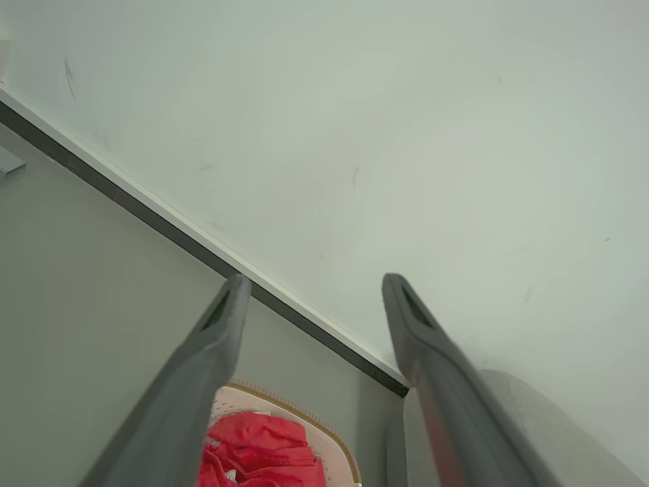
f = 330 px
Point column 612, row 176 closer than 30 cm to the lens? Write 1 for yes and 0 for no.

0

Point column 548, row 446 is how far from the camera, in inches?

20.5 in

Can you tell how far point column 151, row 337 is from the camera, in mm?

538 mm

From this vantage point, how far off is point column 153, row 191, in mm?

639 mm

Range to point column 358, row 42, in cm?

47.7 cm

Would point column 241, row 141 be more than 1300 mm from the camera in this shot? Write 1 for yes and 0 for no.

0

